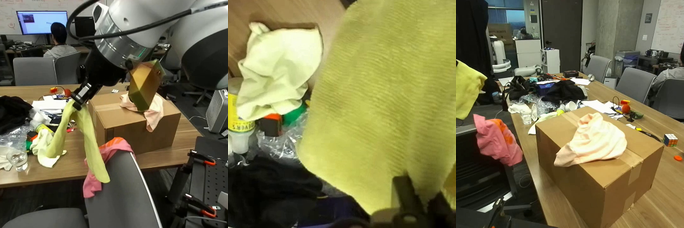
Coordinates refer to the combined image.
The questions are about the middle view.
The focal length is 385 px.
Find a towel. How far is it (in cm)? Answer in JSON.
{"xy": [396, 91], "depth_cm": 16.7}
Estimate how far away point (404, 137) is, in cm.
16.5
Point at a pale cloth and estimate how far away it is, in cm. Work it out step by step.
Position in the image: (280, 70)
Endpoints: (278, 113), (281, 28)
Span in the image = √((281 − 278)² + (113 − 28)²) = 85 px
True span ≈ 18.8 cm
Distance = focal length × true span ÷ span in the image = 385 × 18.8 ÷ 85 = 85.2 cm
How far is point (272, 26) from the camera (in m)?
0.77
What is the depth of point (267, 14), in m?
0.75
